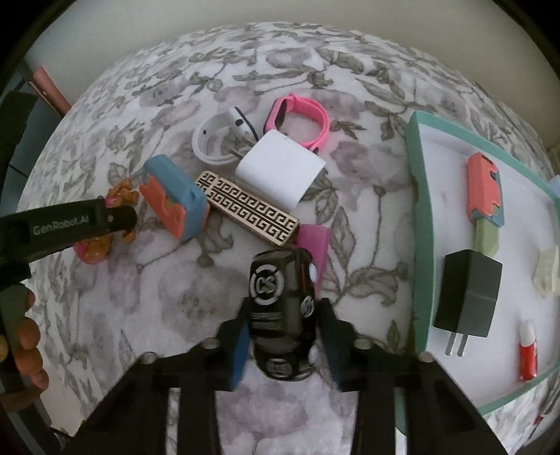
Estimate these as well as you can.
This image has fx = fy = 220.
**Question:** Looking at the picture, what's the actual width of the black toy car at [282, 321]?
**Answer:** 31 millimeters

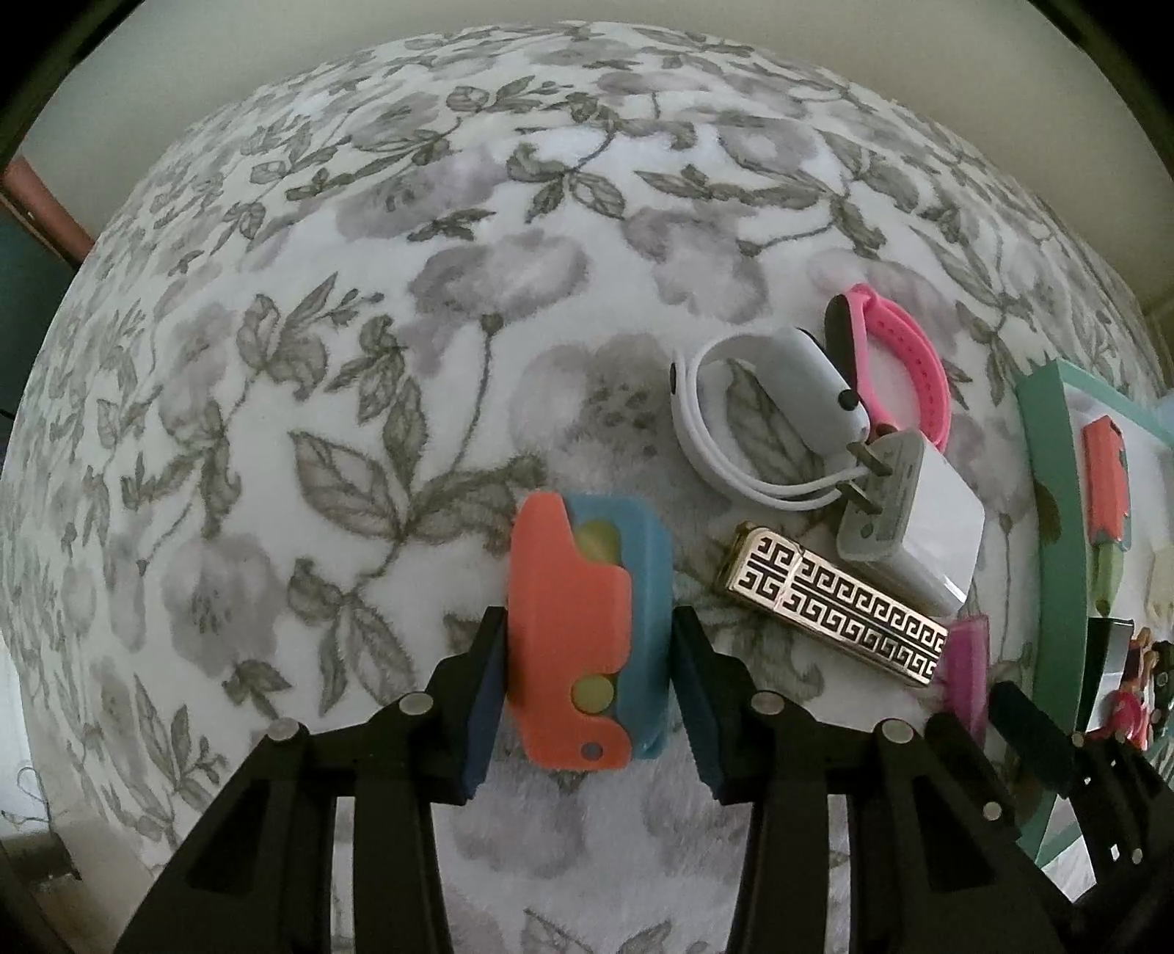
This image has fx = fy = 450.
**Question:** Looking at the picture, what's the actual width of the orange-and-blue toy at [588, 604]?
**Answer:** 39 millimeters

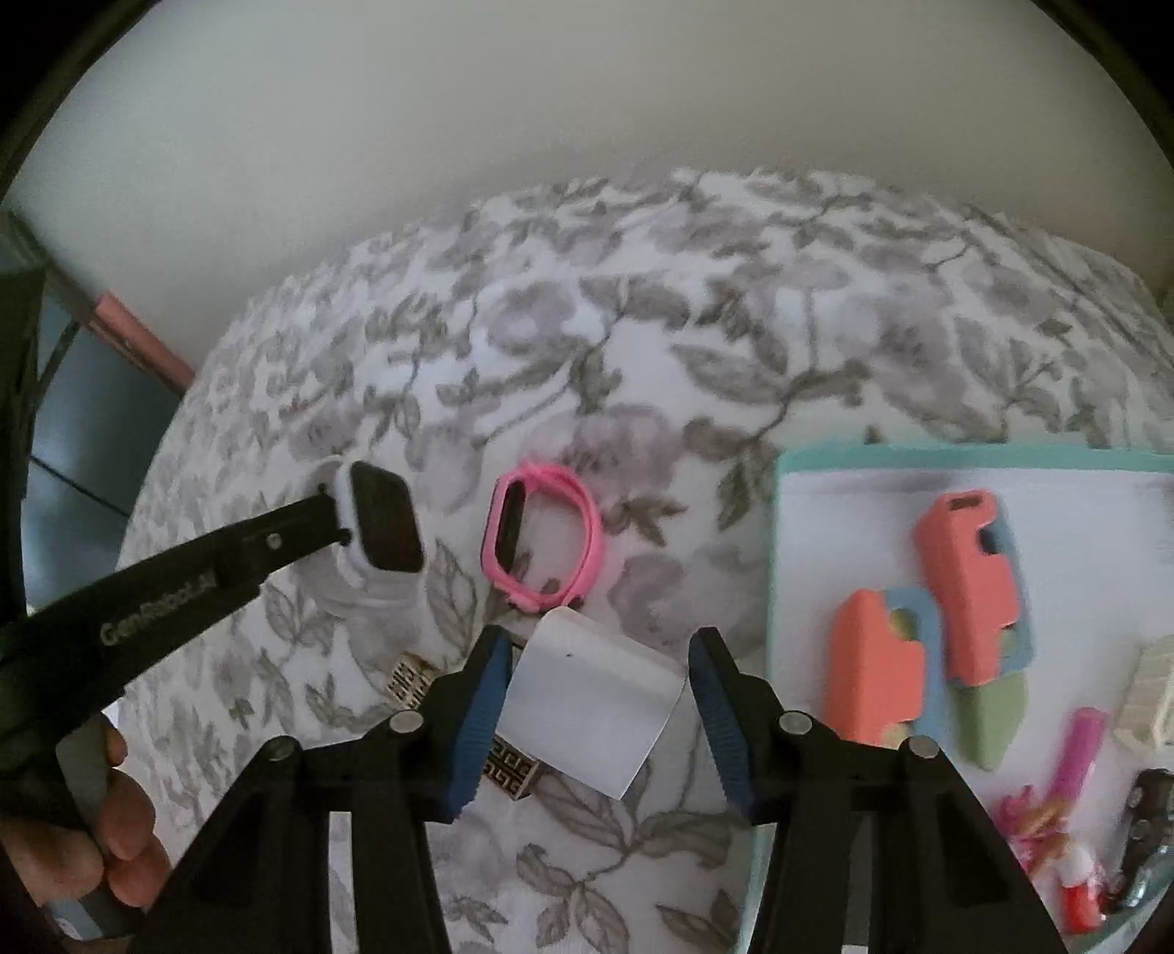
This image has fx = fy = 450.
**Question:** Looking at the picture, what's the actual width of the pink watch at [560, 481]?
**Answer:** 50 millimeters

